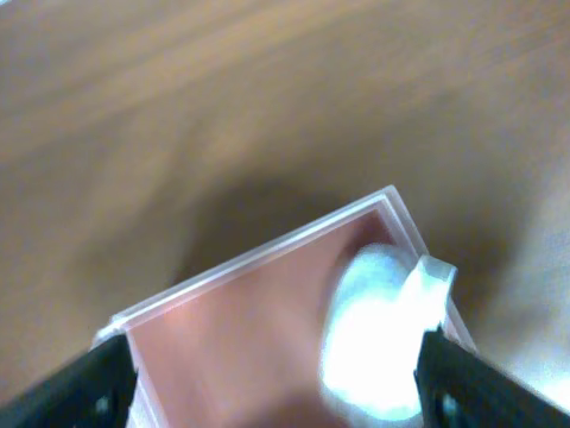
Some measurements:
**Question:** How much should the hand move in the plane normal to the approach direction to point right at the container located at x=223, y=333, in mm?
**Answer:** left by 45 millimeters, then down by 155 millimeters

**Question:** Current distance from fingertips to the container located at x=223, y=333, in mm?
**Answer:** 235 millimeters

